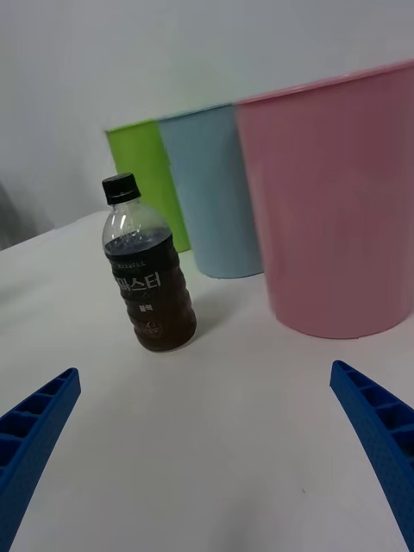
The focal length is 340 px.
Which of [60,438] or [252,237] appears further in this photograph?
[252,237]

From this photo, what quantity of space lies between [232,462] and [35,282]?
0.539 metres

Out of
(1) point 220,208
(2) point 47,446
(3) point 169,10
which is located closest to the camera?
(2) point 47,446

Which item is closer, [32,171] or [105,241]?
[105,241]

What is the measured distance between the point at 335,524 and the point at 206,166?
0.361 m

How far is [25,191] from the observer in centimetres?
147.7

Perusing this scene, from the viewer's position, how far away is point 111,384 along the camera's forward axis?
34.0 centimetres

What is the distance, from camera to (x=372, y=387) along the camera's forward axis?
121mm

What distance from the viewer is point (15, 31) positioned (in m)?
0.914

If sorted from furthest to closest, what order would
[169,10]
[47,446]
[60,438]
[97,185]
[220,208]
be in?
[97,185] → [169,10] → [220,208] → [60,438] → [47,446]

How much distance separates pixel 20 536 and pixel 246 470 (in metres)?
0.158

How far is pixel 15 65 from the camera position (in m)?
1.005

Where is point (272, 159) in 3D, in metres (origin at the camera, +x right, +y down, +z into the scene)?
(0.056, -0.096, 0.274)

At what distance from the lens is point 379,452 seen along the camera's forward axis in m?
0.099

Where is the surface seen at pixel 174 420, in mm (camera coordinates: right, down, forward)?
(-24, 119, 283)

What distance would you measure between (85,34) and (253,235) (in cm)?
63.1

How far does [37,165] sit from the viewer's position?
4.082 ft

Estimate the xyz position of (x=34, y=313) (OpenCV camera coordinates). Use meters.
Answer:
(-0.262, 0.054, 0.522)

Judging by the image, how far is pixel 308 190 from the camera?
27.0 cm

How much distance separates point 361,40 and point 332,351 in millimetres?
360

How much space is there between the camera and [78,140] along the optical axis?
3.133ft

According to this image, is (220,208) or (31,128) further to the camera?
(31,128)
